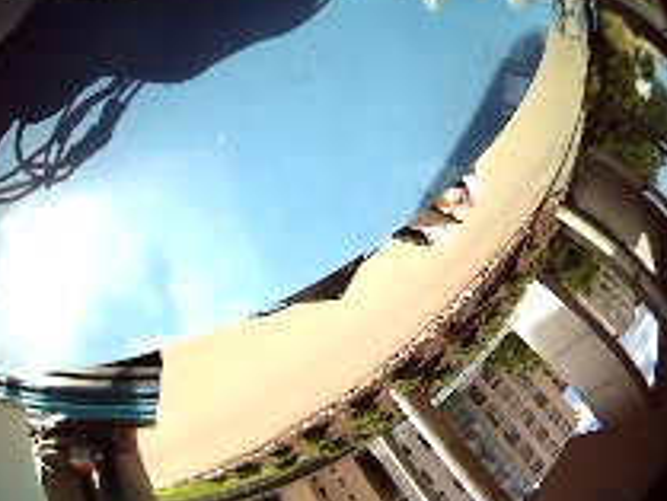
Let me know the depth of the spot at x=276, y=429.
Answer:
approximately 3.29m
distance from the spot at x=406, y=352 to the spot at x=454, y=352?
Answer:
approximately 1.85m
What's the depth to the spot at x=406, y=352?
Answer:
approximately 3.92m
